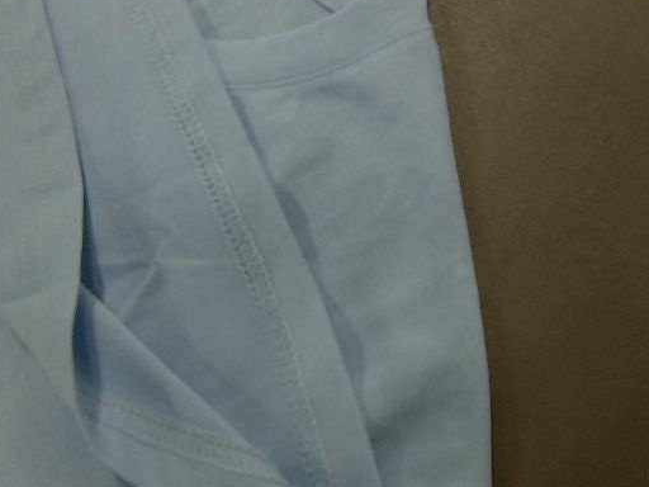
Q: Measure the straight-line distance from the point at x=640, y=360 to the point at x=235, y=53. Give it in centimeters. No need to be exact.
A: Approx. 15 centimeters.
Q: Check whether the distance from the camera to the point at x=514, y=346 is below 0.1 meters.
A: Nope.
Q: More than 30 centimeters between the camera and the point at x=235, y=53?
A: Nope.
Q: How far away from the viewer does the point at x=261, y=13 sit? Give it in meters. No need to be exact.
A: Approx. 0.19 meters.
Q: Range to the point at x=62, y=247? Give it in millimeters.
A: Approx. 197 millimeters.
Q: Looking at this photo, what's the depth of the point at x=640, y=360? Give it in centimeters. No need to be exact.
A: Approx. 15 centimeters.
